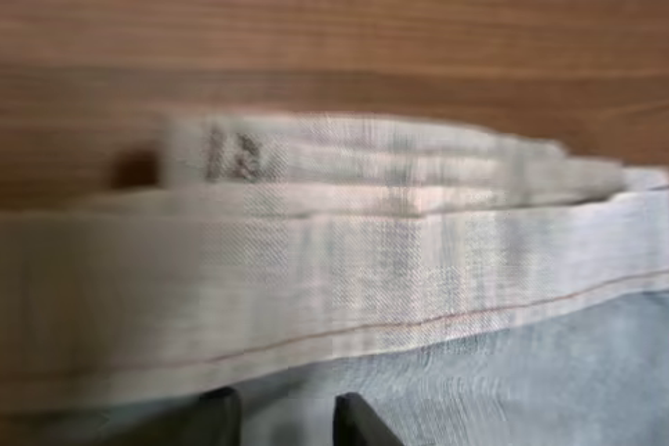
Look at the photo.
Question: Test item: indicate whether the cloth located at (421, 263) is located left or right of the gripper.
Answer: right

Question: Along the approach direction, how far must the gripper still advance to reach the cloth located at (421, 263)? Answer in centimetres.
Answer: approx. 6.4 cm

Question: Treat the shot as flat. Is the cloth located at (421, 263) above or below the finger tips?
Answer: above

